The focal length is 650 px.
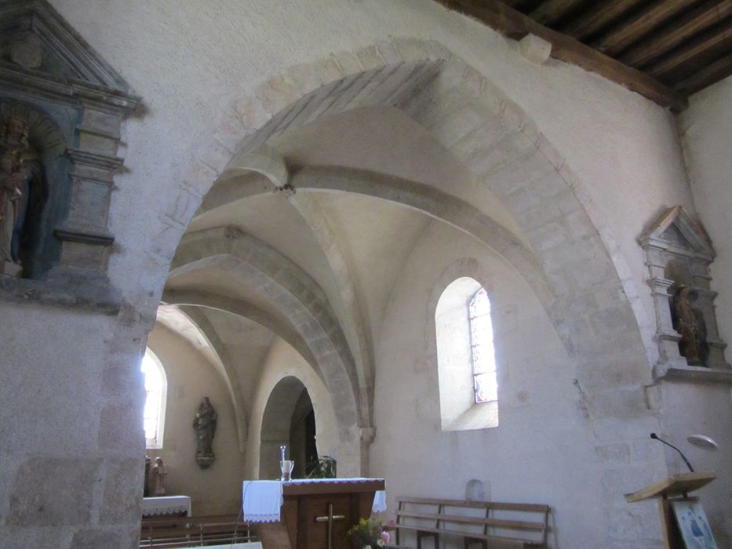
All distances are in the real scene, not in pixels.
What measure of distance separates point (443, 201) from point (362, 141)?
3.68 ft

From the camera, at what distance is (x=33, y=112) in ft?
10.1

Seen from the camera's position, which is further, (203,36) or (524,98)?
(524,98)

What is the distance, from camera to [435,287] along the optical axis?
8.28 meters

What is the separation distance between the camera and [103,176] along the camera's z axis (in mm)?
3133

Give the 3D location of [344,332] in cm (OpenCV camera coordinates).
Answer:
(-31, 83, 927)

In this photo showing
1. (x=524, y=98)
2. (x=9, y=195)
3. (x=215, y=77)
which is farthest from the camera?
(x=524, y=98)

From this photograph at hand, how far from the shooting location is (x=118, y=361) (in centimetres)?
299

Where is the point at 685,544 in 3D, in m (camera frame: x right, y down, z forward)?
(1.86, 1.58, 3.81)

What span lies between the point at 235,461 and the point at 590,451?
9843 mm

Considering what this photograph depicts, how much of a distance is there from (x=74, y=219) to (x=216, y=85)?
1139 millimetres

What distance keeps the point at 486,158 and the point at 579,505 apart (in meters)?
3.34

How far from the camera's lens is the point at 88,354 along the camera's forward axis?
291 cm

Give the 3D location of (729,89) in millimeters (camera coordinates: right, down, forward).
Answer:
(3455, -1765, 6215)

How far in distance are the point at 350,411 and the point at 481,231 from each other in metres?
3.52

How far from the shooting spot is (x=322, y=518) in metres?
5.10

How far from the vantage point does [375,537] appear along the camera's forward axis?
500cm

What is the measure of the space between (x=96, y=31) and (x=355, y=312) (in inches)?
236

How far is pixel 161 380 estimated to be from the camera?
46.5 feet

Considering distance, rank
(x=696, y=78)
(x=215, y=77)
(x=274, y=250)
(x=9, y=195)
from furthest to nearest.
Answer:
(x=274, y=250), (x=696, y=78), (x=215, y=77), (x=9, y=195)

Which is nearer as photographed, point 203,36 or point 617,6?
point 203,36

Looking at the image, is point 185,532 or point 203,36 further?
point 185,532

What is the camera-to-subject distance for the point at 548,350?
263 inches
